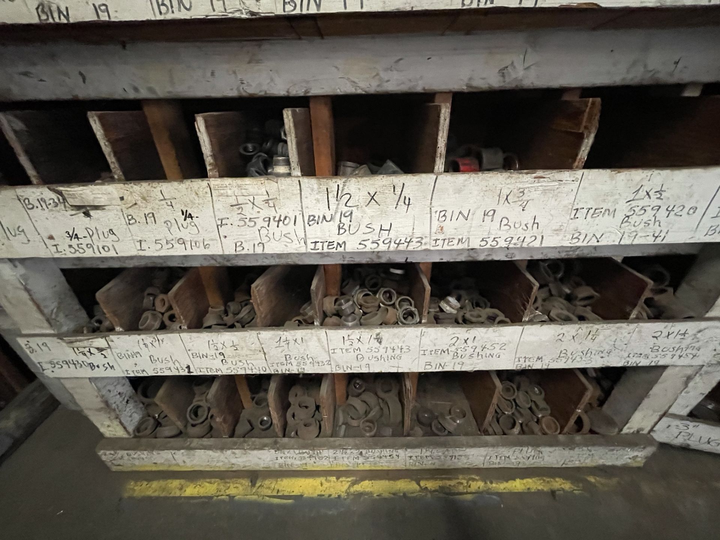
What's the depth of the yellow painted floor line in this frame? I need it in inches. No need to be exact. Answer in a sentence.
Answer:
From the viewpoint of this photo, the yellow painted floor line is 34 inches away.
Does the wooden bin divider near (127, 144) appear closer to the camera than the storage bin compartment near (520, 130) in this picture?
Answer:
yes
I need to know which is nearer the camera, the spot at (523, 405) or the spot at (584, 212). Answer in a sentence.
Answer:
Between the spot at (523, 405) and the spot at (584, 212), the lens is nearest to the spot at (584, 212).
From where this photo was taken, how far away is the spot at (27, 330)? I need it in inches. No need to be exact. Answer in a sentence.
Answer:
Along the camera's viewing axis, the spot at (27, 330) is 28 inches out.
Tell me the distance from the viewpoint to the spot at (389, 74). I need it in inches. No need to be exact. Answer in a sentence.
Answer:
The camera is separated from the spot at (389, 74) by 22 inches.
